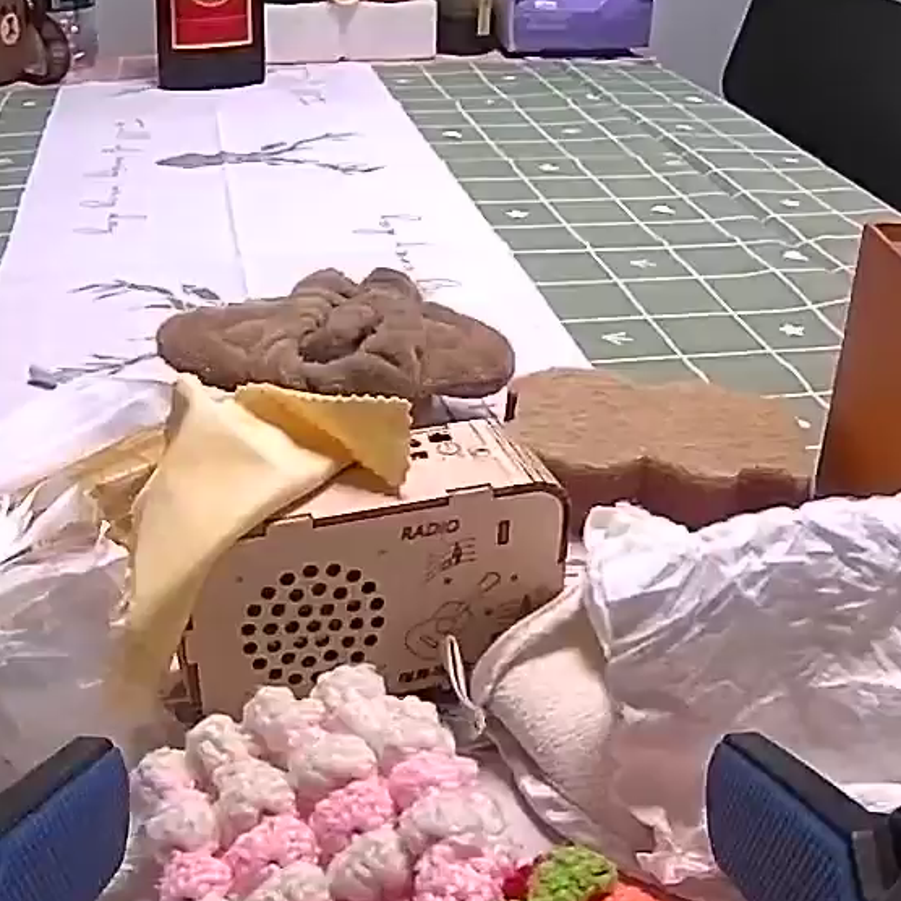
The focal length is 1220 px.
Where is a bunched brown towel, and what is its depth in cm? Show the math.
Location: (339, 344)
Opposite edges: (184, 308), (516, 364)
Size in the image = √((516 − 184)² + (364 − 308)²) = 337 px
Physical size ≈ 14.0 cm
Depth = focal length × physical size / size in the image = 1220 × 14.0 / 337 = 50.7 cm
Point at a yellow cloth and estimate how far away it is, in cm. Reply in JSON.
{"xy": [234, 465], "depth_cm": 32.6}
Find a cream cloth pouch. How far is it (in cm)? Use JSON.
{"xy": [550, 684], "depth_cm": 33.6}
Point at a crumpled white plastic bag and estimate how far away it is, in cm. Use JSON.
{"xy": [833, 644], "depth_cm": 29.5}
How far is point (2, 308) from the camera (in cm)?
62.1
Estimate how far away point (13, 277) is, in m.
0.663
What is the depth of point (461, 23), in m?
1.172
